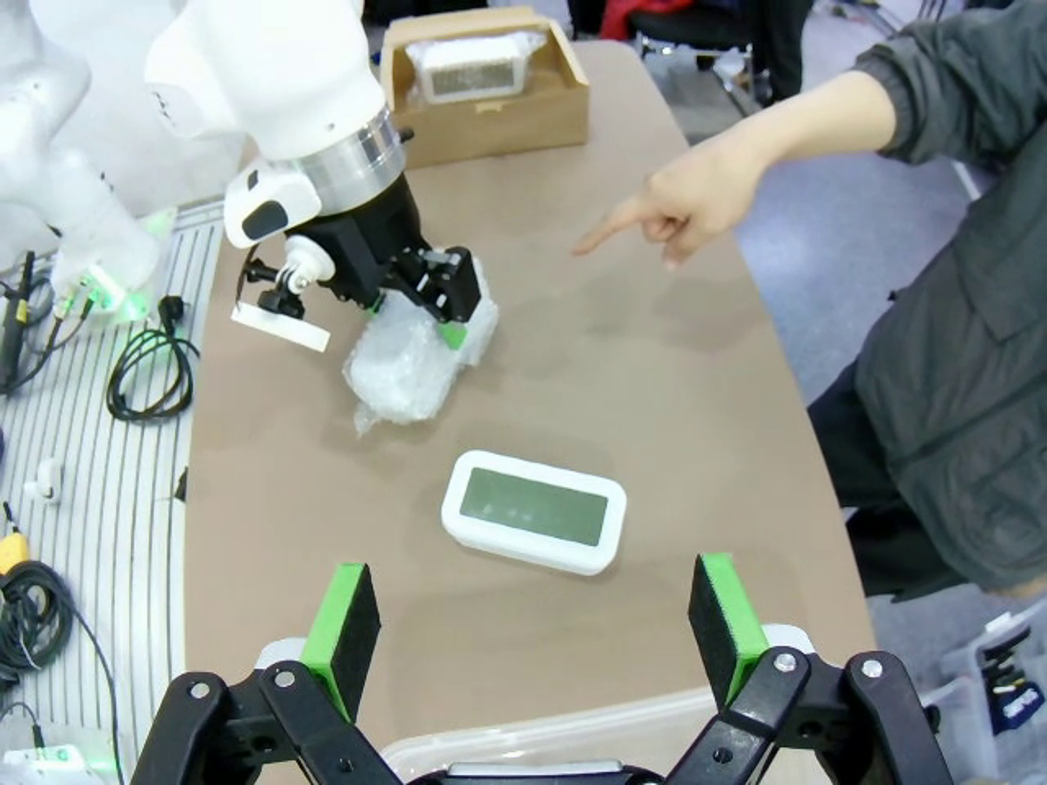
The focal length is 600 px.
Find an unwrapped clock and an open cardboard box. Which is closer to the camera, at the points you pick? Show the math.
Unwrapped clock: pixel (535, 511), depth ≈ 44.3 cm
Open cardboard box: pixel (489, 107), depth ≈ 62.5 cm
Comparison: 44.3 < 62.5
Answer: unwrapped clock
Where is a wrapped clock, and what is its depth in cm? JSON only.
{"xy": [403, 368], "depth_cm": 46.8}
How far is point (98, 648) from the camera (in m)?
0.529
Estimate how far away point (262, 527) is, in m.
0.490
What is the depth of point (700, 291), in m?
0.588
